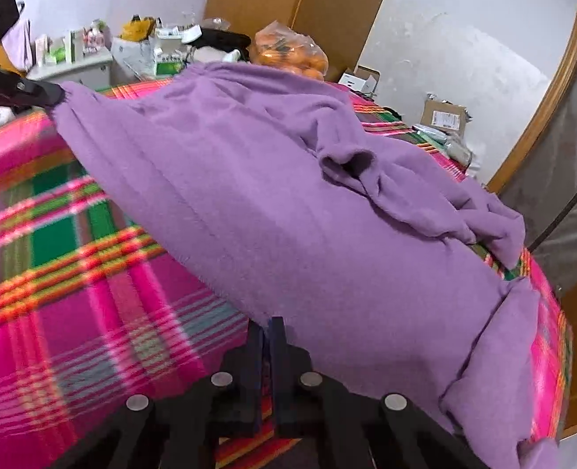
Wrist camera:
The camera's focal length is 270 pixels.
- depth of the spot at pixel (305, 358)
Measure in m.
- Approx. 0.091 m.
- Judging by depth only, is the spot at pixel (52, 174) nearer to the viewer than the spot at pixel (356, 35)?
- Yep.
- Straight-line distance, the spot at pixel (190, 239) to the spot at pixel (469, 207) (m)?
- Approx. 0.311 m.
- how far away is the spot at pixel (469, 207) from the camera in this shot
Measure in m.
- Approx. 0.282 m.
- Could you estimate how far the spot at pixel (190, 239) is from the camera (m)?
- Approx. 0.152 m.
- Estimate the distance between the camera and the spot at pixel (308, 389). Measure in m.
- Approx. 0.073 m.
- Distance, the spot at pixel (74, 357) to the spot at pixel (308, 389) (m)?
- Approx. 0.122 m.
